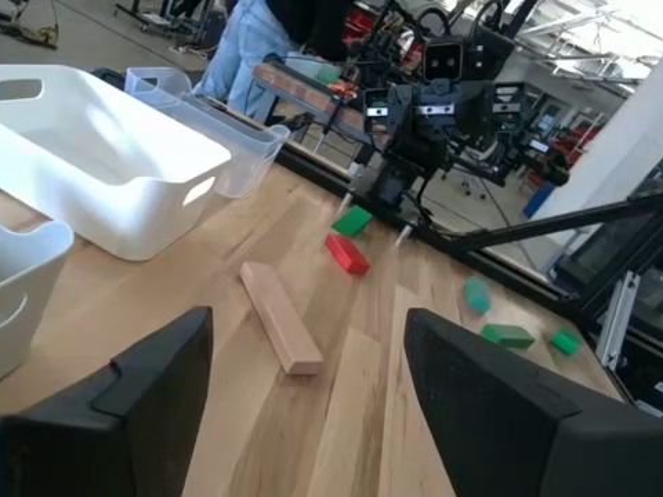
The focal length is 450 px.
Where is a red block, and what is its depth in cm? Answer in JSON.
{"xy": [351, 261], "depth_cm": 51.2}
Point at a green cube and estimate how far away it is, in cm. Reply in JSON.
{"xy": [520, 338], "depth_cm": 53.0}
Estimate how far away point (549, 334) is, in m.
0.621
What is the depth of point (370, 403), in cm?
34.3
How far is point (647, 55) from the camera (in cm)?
361.9
